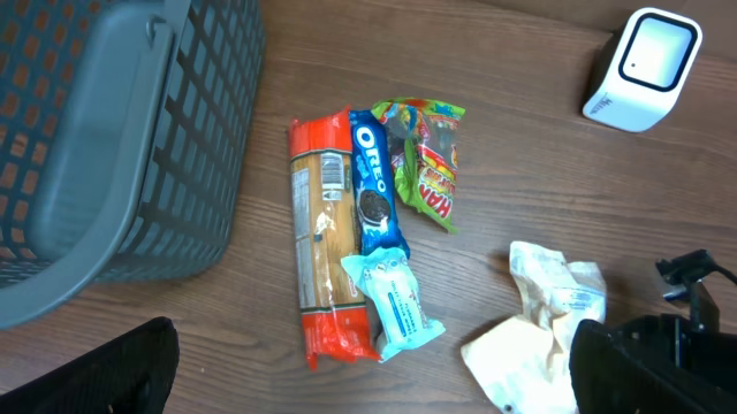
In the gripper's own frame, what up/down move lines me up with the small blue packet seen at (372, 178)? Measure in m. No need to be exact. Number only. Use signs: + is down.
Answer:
0.09
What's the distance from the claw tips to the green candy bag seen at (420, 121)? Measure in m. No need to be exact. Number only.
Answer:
0.37
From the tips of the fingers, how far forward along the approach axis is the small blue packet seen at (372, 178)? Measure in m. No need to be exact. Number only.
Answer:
0.35
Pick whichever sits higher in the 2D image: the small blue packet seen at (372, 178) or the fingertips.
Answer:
the small blue packet seen at (372, 178)
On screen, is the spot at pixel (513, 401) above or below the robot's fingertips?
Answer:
below
